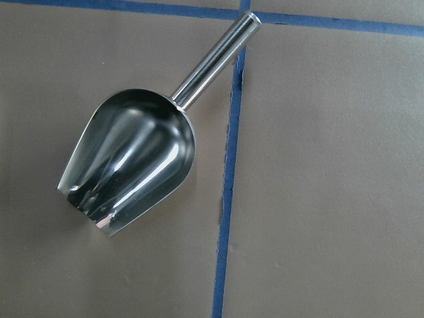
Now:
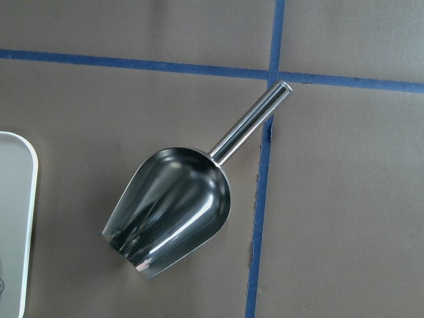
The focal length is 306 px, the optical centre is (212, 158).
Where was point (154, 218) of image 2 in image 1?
[114, 170]
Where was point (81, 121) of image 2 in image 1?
[34, 68]
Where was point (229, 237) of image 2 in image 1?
[198, 192]
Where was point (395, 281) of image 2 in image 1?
[373, 236]
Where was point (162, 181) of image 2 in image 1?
[121, 130]
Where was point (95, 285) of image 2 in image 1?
[54, 246]
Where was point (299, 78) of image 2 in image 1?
[272, 18]
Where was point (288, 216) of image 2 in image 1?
[260, 170]
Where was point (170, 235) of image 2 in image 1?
[132, 189]
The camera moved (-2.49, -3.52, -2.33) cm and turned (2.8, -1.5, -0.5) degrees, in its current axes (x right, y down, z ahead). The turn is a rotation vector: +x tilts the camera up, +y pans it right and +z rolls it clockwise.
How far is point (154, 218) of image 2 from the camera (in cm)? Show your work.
Match in image 1: (114, 170)
Lens distortion: small
With the camera's turn undone = (114, 170) rotated by (-2.8, 1.5, 0.5) degrees = (122, 184)
Disparity in y = 184 − 218 = -34 px
Pixels from centre = 184 − 158 = 26 px
Depth = (focal length × move down − pixels from centre × move ahead) ÷ disparity = (306 × (-3.52) − 26 × (-2.33)) ÷ (-34) = (-1077.12 − (-60.58)) ÷ (-34) = -1016.54 ÷ (-34) = 29.9 cm
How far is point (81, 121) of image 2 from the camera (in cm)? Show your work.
Match in image 1: (34, 68)
Lens distortion: small
With the camera's turn undone = (34, 68) rotated by (-2.8, 1.5, 0.5) degrees = (47, 84)
Disparity in y = 84 − 121 = -37 px
Pixels from centre = 84 − 158 = -74 px
Depth = (focal length × move down − pixels from centre × move ahead) ÷ disparity = (306 × (-3.52) − (-74) × (-2.33)) ÷ (-37) = (-1077.12 − 172.42) ÷ (-37) = -1249.54 ÷ (-37) = 33.8 cm
